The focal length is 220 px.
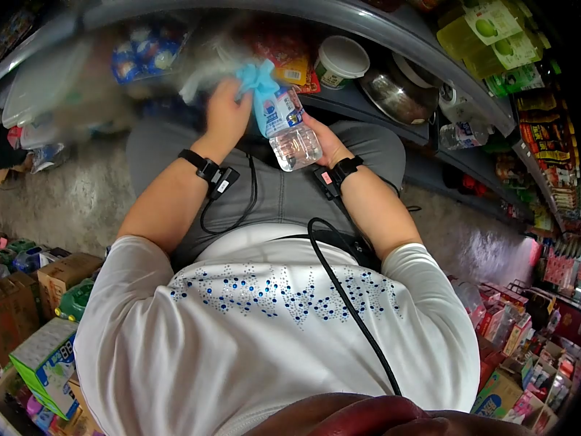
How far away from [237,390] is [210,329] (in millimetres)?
61

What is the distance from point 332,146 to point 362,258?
23.3cm

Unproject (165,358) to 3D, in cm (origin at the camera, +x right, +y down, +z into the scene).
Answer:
(-10.1, 11.4, 13.4)

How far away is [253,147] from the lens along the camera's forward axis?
1.591ft

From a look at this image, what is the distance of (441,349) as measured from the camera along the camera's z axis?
16.3cm

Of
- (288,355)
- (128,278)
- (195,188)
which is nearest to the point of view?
(288,355)

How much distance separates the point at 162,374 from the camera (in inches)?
4.88

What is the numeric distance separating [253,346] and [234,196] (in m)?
0.326

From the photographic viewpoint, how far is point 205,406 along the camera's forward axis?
0.383 ft

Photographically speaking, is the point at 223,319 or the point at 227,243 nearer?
the point at 223,319

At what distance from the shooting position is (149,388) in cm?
11.2

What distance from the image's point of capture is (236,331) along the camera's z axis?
0.179 meters

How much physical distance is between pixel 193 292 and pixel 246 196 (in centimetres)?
27.8

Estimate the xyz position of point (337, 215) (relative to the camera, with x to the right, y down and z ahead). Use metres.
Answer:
(0.103, -0.006, 0.485)

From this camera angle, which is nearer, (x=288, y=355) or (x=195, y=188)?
(x=288, y=355)

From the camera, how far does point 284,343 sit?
7.21 inches

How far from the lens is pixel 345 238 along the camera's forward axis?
44.8 centimetres

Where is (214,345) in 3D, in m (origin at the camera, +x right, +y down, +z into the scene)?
(-0.065, 0.110, 0.163)

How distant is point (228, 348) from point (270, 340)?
0.040 metres

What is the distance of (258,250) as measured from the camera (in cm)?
33.7

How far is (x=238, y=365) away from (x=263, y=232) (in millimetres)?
264

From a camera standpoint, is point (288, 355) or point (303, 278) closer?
point (288, 355)

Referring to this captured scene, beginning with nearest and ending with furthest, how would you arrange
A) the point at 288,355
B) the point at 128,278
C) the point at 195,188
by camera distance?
1. the point at 288,355
2. the point at 128,278
3. the point at 195,188
